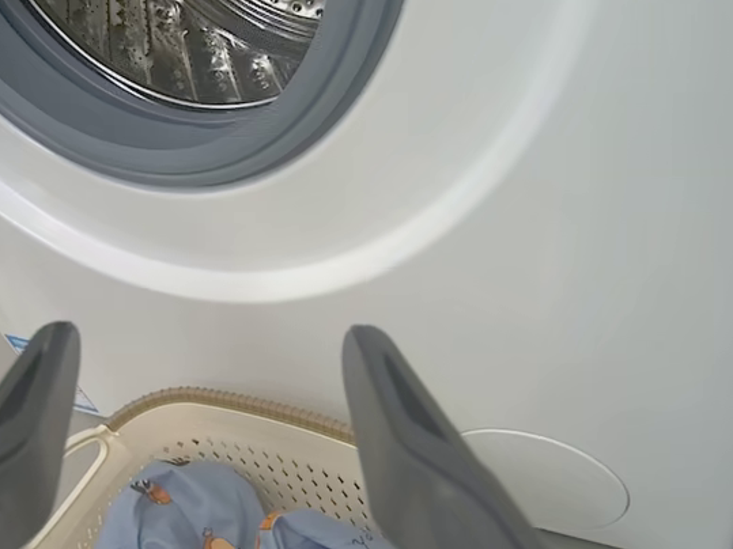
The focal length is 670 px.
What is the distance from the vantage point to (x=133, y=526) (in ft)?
1.38

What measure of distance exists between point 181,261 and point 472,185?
0.701 feet

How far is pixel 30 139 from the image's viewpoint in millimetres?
421

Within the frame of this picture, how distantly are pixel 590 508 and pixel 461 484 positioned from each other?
414 mm

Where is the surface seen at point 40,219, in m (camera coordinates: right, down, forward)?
(-0.242, -0.043, 0.463)

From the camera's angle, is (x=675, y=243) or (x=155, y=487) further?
(x=155, y=487)

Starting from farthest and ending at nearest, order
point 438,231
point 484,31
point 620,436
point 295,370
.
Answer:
point 295,370
point 620,436
point 438,231
point 484,31

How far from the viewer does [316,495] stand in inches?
19.56

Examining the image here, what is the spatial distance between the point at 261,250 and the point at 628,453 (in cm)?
23.3

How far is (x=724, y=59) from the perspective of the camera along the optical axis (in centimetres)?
25.7

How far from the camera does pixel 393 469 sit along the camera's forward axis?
8.6 cm

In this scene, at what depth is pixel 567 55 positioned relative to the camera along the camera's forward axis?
274 mm

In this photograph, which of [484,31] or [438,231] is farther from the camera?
[438,231]

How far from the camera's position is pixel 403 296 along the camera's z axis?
1.241 feet

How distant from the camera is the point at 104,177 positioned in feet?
1.39

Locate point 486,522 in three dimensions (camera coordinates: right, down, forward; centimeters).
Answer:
(1.2, 2.6, 7.4)

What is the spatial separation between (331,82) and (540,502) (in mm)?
305

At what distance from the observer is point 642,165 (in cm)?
29.1

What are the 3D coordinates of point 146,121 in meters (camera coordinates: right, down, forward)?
(-0.148, -0.105, 0.436)

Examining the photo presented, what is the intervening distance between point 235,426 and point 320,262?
0.16m

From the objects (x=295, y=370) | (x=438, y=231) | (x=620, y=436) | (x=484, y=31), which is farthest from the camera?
(x=295, y=370)

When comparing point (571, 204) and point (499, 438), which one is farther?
point (499, 438)

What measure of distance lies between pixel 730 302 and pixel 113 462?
1.289ft
